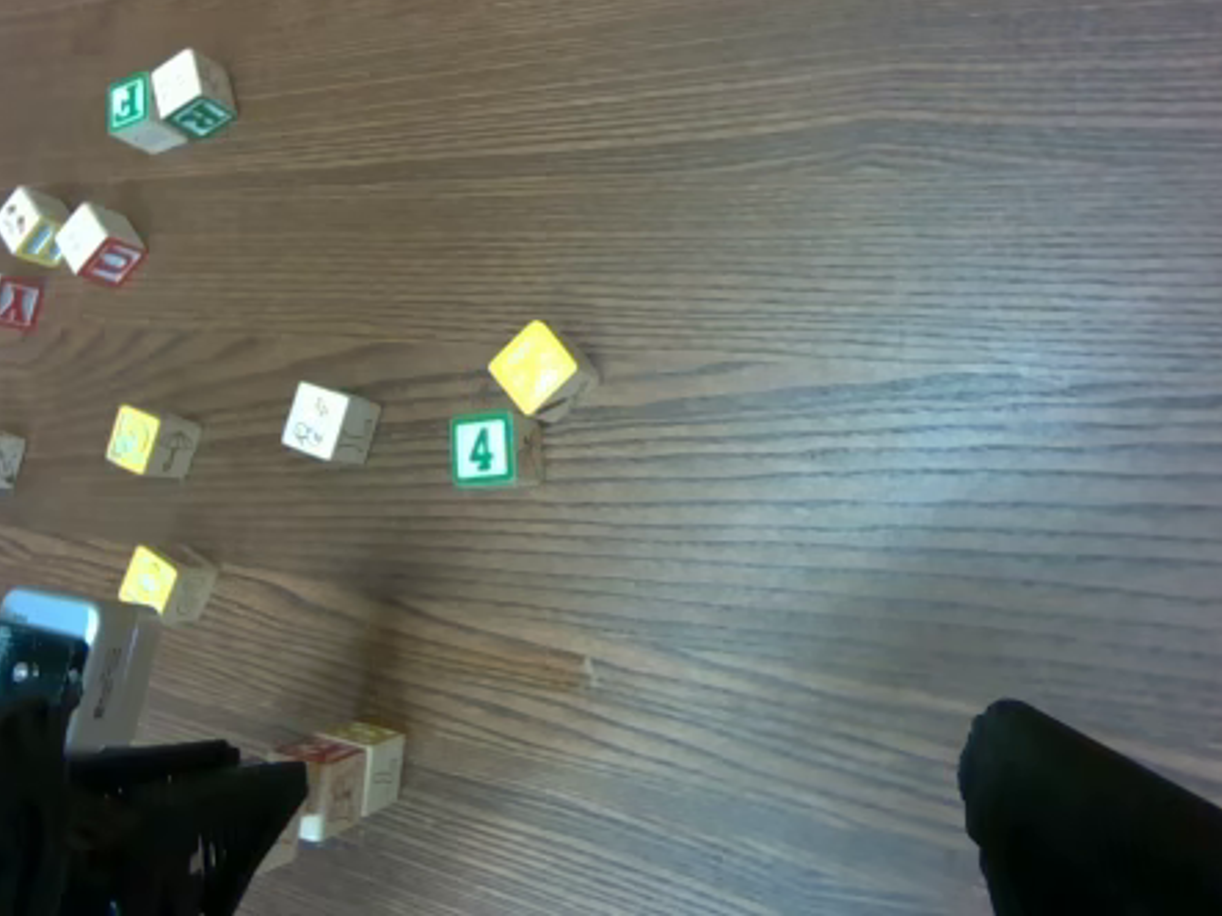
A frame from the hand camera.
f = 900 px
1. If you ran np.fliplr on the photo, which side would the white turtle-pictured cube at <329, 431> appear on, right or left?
Right
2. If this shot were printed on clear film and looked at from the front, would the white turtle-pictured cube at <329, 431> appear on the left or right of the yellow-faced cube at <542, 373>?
Left
